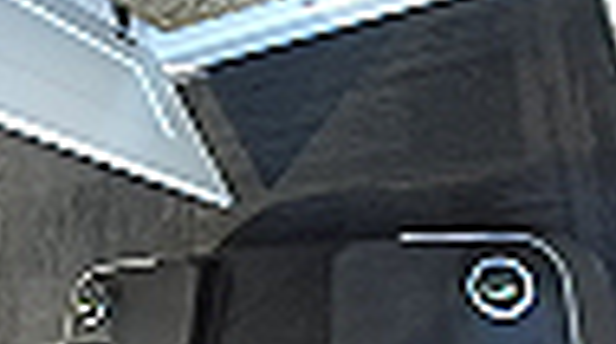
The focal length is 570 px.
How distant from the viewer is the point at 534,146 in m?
0.859

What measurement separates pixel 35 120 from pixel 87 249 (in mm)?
613

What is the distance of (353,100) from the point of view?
1007mm

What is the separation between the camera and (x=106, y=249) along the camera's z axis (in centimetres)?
117.1

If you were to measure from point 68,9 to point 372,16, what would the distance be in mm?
533

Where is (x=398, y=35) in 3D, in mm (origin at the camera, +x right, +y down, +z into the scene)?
(155, -237, 996)

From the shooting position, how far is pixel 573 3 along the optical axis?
0.882 m

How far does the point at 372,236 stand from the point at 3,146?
1041 millimetres

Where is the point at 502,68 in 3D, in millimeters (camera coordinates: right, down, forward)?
(296, -161, 905)

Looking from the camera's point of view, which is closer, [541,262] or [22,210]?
[541,262]

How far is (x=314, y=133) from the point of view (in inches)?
40.36

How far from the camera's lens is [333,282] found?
64.8 cm

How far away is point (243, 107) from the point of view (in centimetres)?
111.1

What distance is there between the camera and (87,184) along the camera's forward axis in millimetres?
1240

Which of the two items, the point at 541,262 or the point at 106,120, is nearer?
the point at 541,262

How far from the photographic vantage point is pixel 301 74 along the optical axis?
1.068m

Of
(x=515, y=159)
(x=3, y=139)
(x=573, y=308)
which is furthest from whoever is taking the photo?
(x=3, y=139)

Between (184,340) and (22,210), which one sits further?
(22,210)

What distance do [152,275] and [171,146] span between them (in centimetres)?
24.4

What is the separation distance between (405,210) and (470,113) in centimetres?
18.2

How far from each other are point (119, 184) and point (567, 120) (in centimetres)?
85.6

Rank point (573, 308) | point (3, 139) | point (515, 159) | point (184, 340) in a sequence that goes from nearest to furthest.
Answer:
1. point (573, 308)
2. point (184, 340)
3. point (515, 159)
4. point (3, 139)

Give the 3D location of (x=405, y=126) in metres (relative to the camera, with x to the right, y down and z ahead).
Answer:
(0.157, -0.075, 0.953)
